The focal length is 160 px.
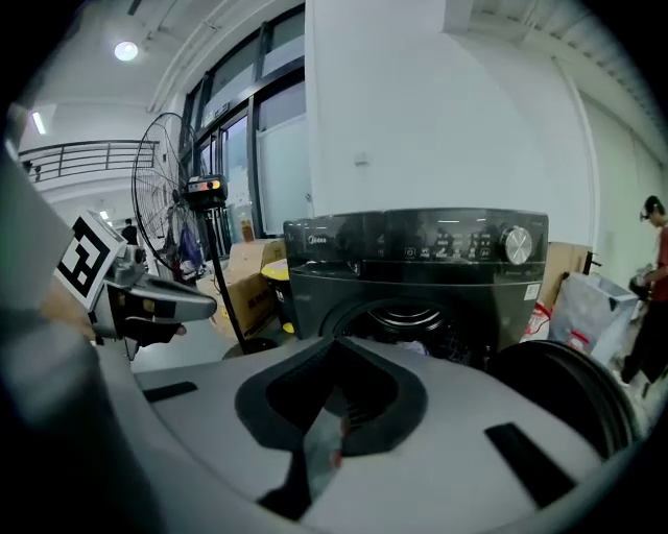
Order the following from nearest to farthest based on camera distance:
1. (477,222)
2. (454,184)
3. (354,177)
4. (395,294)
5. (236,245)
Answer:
(477,222), (395,294), (454,184), (354,177), (236,245)

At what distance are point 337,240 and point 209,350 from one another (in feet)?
4.620

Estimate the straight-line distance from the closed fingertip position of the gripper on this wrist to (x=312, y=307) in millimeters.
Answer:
293

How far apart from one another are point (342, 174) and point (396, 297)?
3.170 feet

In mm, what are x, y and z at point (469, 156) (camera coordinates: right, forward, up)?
(783, 662, 616)

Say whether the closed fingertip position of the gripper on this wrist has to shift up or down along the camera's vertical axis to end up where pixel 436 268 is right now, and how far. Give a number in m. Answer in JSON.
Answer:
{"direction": "up", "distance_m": 0.040}

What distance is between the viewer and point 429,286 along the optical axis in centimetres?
25.9

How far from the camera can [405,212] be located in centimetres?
24.6

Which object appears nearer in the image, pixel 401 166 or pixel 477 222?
pixel 477 222

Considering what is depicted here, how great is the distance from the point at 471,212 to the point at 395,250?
0.477ft

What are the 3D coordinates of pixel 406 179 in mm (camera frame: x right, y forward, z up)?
(425, 853, 494)

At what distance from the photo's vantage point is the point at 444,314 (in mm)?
272

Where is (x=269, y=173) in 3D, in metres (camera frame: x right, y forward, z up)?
(-0.789, 1.647, 1.035)

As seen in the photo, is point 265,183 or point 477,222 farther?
point 265,183

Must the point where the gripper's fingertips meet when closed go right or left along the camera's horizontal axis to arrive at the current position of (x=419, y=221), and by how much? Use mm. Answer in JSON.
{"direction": "right", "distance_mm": 143}

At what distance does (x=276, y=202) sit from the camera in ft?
5.627

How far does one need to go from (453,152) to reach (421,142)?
0.204 metres

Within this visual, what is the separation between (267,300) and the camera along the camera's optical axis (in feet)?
4.339

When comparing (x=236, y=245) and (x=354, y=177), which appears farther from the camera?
(x=236, y=245)

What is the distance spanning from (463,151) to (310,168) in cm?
102.5

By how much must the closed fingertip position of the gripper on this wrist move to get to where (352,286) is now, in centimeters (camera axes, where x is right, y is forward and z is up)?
(3.9, 21.5, 0.1)

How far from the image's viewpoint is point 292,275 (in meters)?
0.392

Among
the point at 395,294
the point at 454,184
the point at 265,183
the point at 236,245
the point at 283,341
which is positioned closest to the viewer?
the point at 395,294

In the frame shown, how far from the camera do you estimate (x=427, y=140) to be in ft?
2.400

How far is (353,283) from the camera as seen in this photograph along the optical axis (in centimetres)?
31.8

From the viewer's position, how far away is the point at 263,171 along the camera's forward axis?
167.2cm

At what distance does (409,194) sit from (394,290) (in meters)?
0.817
